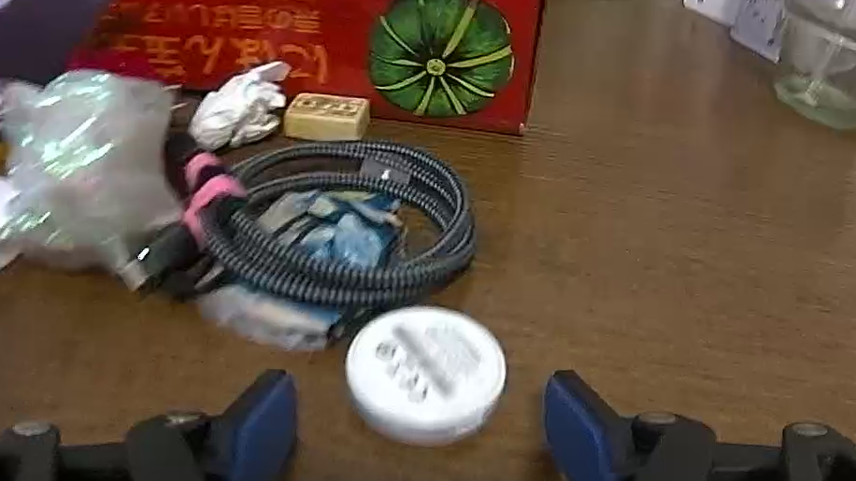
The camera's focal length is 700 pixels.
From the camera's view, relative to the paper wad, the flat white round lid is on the right.
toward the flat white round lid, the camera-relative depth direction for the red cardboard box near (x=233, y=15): closer
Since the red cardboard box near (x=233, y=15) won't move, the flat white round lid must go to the left in the image to meet it.
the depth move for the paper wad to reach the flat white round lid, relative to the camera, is closer
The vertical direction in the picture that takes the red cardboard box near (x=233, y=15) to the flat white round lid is down.
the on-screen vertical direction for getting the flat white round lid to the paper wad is up
